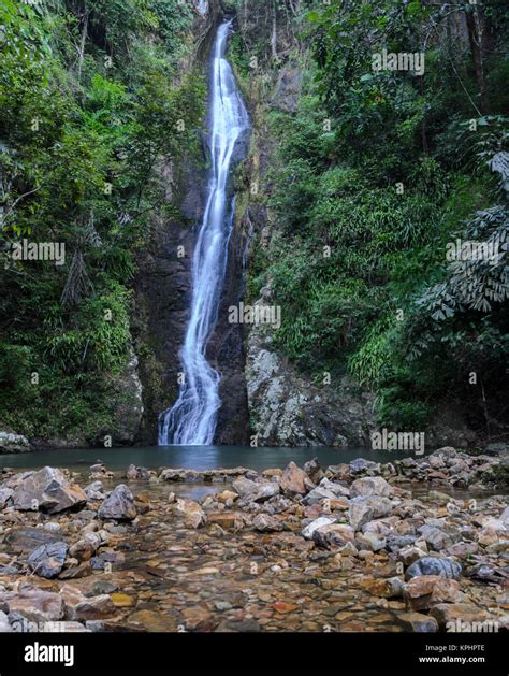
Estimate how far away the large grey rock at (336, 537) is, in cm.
385.4
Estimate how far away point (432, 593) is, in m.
2.742
